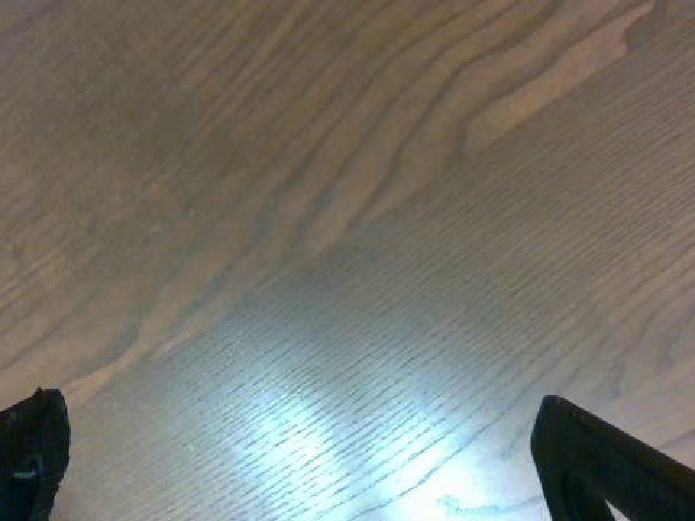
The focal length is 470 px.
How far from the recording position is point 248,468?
30.0cm

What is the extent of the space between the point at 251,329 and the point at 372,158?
0.12m

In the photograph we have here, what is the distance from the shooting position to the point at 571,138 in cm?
27.6

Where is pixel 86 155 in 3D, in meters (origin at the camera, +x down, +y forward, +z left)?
(-0.060, 0.254, 0.149)

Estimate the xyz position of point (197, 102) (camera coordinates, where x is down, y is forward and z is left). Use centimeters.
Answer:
(-8.8, 25.4, 8.4)

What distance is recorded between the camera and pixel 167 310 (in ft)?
0.90

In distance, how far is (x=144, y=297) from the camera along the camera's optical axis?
0.27 m

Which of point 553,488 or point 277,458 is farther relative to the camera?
point 277,458

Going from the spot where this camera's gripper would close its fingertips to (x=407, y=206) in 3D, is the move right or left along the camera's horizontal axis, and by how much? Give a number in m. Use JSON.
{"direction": "right", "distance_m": 0.044}

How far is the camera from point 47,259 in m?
0.26

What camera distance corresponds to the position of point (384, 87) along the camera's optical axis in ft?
0.86

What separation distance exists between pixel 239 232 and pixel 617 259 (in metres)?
0.22

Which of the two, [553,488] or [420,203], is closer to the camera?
[553,488]

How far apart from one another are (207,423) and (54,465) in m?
0.22

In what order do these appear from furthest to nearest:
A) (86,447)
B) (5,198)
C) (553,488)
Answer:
(86,447) → (5,198) → (553,488)

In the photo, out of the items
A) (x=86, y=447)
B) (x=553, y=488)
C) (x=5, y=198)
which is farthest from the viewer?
(x=86, y=447)

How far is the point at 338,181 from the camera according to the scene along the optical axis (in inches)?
10.60

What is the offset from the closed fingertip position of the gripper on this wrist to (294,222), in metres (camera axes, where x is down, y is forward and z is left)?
(-0.057, 0.177, 0.021)

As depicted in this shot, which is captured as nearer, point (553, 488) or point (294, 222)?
point (553, 488)

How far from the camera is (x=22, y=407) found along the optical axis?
0.251 feet

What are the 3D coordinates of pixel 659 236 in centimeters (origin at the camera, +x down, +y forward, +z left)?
(-1.4, 29.2, -18.1)

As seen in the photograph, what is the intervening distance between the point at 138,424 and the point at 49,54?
8.92 inches

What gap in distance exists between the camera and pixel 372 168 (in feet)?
0.88

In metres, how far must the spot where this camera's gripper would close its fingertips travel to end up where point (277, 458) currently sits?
0.23

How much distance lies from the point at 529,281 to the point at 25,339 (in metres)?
0.31

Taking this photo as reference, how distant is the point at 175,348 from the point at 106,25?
7.41 inches

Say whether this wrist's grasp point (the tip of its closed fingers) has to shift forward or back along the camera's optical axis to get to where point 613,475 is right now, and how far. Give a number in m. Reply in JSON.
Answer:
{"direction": "back", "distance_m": 0.017}
